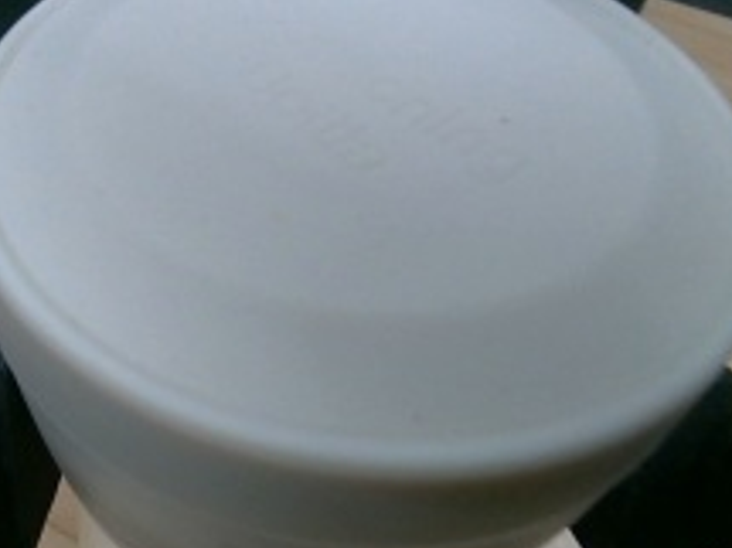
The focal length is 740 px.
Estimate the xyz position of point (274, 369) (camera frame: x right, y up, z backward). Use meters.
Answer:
(-0.006, -0.006, -0.050)

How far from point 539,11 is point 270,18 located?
2.7cm

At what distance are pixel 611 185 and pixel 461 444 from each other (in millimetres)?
27

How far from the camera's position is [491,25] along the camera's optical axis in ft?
0.245

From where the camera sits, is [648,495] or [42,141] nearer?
[42,141]

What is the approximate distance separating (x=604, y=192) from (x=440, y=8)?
25mm

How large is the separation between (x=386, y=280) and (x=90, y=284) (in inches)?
0.84

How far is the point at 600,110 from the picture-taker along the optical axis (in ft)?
0.228

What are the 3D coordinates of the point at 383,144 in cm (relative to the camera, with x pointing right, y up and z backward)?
(0.1, 1.1, -6.3)

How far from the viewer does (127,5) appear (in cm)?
6.8

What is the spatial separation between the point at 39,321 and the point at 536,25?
5.5 centimetres

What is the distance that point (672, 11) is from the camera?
37.2cm

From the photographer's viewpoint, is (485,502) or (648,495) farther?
(648,495)

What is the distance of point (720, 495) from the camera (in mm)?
79

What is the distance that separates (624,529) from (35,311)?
62mm

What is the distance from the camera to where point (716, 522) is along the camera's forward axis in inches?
3.15

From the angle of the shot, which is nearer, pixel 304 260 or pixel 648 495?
pixel 304 260

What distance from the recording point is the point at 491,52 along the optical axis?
0.072 meters

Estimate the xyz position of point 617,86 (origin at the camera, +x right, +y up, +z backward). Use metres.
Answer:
(0.022, 0.017, -0.072)

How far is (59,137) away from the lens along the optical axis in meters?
0.057

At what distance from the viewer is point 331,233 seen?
0.057 m
